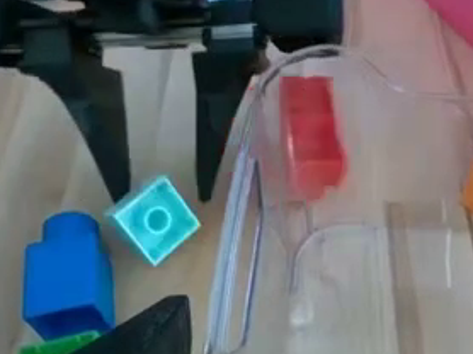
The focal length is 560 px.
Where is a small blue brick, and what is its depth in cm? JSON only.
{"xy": [153, 218], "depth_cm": 26.9}
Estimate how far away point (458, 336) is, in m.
0.260
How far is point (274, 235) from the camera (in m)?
0.292
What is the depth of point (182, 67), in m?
0.366
